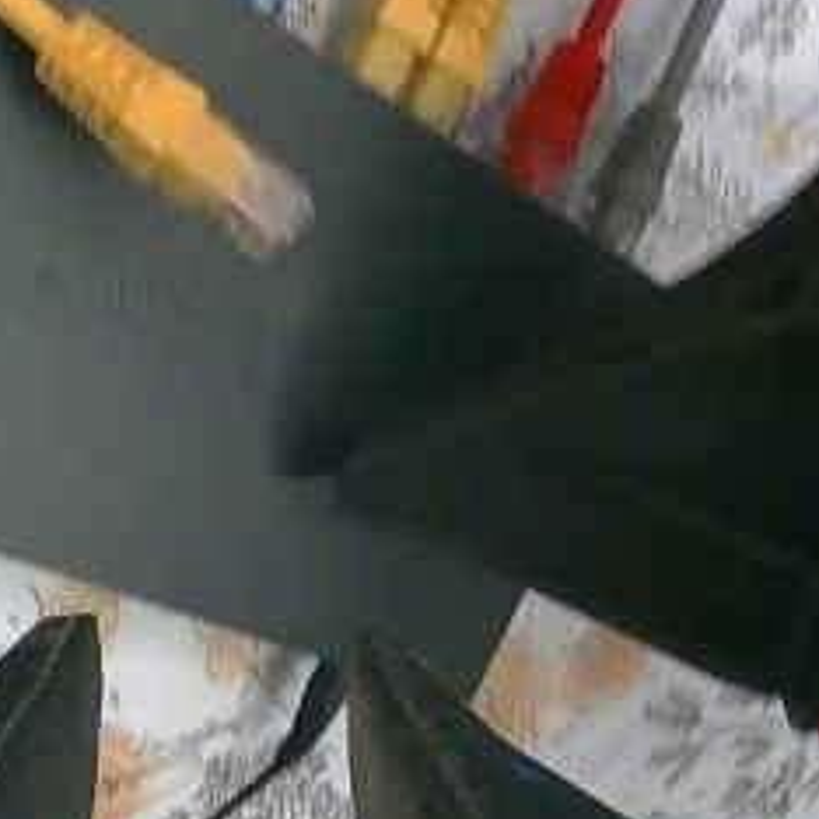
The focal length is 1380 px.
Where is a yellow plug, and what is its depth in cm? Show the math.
Location: (145, 110)
Edges: (57, 37), (294, 239)
Size in pixels = sqrt((294 - 57)^2 + (239 - 37)^2) = 311 px
Physical size ≈ 4.4 cm
Distance = focal length * physical size / size in pixels = 1380 * 4.4 / 311 = 19.5 cm
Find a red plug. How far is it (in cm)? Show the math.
Location: (551, 117)
Edges: (525, 190), (579, 38)
Size in pixels = sqrt((579 - 525)^2 + (190 - 38)^2) = 161 px
Physical size ≈ 3.2 cm
Distance = focal length * physical size / size in pixels = 1380 * 3.2 / 161 = 27.4 cm
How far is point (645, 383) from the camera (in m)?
0.22
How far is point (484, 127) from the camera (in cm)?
28.2
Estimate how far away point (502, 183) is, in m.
0.26
